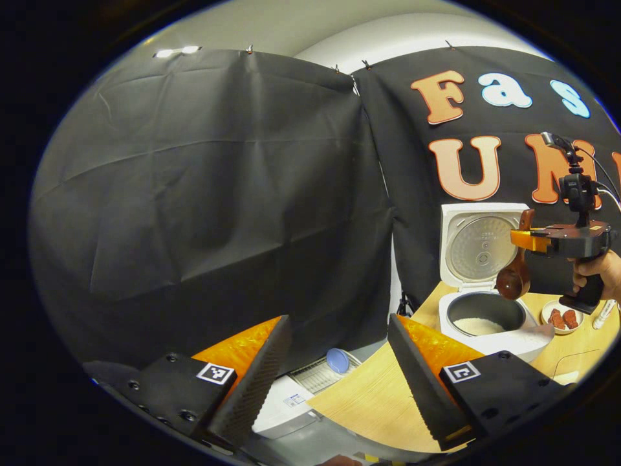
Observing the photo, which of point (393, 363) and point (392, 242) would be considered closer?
point (393, 363)

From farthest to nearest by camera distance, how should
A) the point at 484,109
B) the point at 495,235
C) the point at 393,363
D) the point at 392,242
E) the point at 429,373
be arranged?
the point at 392,242 > the point at 484,109 > the point at 393,363 > the point at 495,235 > the point at 429,373

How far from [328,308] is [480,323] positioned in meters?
0.612

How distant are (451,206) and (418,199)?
58.6 cm

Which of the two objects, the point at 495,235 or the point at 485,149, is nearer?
the point at 495,235

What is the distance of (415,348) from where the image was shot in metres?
0.086

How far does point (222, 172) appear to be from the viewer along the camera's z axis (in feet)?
1.842

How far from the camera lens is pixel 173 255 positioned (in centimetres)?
48.6

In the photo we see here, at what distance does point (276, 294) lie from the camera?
2.205 ft

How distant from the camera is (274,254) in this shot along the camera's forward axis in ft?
2.127

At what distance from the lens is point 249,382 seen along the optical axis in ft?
0.215

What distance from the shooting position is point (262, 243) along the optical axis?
0.628 m

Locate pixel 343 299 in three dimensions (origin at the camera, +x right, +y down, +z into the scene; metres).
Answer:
(0.141, 0.341, 0.874)

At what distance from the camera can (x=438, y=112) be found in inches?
25.28

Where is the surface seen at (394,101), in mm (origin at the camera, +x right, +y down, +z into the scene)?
(411, -792, 817)

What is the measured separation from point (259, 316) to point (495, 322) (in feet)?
2.387

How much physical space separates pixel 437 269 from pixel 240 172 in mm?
1036

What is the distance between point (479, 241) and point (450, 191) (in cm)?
50.1

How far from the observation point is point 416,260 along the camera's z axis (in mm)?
1004

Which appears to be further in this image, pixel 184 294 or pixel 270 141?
pixel 270 141

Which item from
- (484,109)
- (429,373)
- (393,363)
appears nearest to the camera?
(429,373)

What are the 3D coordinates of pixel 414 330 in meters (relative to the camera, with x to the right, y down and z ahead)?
(0.064, 0.072, 0.107)

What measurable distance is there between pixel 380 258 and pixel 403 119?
0.830 metres
